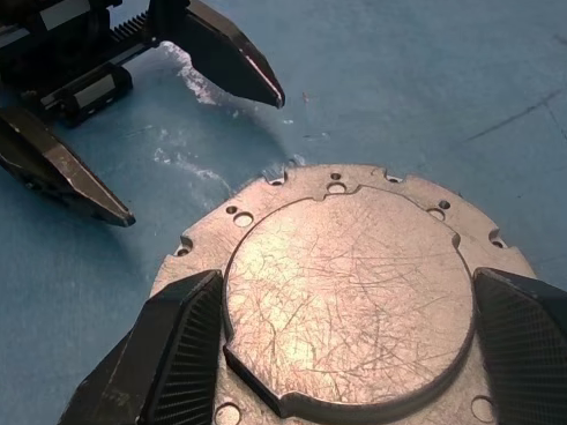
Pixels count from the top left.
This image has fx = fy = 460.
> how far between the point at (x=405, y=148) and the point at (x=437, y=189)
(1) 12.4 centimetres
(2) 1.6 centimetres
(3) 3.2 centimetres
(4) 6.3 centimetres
(4) 6.3 centimetres
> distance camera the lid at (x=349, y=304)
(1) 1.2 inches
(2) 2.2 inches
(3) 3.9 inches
(3) 3.9 inches
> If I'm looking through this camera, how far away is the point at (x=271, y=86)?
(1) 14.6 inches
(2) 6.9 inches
(2) 6.9 inches
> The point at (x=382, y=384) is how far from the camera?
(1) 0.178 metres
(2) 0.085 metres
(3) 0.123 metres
(2) 0.085 metres
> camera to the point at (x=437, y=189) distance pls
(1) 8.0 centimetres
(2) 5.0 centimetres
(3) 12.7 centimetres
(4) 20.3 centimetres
(3) 12.7 centimetres
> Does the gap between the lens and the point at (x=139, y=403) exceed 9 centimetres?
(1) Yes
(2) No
(2) No
